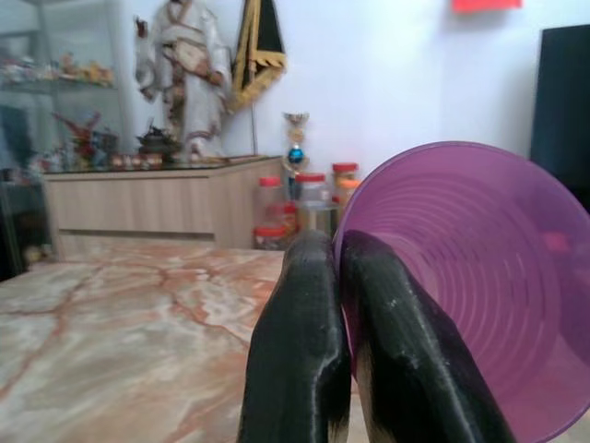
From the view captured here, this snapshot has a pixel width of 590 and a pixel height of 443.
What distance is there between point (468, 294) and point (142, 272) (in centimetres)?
70.3

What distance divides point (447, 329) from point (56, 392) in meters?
0.440

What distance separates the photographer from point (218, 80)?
1.348 m

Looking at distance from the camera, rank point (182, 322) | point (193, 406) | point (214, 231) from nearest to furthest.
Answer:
point (193, 406), point (182, 322), point (214, 231)

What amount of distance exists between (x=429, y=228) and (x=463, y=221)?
0.044 ft

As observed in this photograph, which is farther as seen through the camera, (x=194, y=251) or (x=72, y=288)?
(x=194, y=251)

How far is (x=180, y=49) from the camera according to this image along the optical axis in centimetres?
128.0

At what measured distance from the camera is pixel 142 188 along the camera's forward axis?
1066 mm

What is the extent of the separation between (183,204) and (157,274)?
0.356 meters

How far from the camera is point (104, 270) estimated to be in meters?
0.754

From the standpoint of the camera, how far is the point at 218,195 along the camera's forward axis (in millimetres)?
1038

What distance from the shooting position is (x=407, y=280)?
0.226 ft

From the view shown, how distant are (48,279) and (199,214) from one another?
1.304ft

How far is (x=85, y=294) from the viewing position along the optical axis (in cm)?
62.8

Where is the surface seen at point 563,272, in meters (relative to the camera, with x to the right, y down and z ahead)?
(0.080, 0.015, 0.112)

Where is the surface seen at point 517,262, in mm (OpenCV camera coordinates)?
(74, 14, 125)

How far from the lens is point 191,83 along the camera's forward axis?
4.337 ft

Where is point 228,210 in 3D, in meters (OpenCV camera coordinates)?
(-0.195, -0.028, 1.092)

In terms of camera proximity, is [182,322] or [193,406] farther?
[182,322]

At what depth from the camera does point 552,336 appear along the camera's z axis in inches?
4.28

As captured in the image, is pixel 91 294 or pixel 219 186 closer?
pixel 91 294

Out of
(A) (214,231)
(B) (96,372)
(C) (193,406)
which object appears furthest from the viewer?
(A) (214,231)

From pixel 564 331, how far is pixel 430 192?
5.6cm
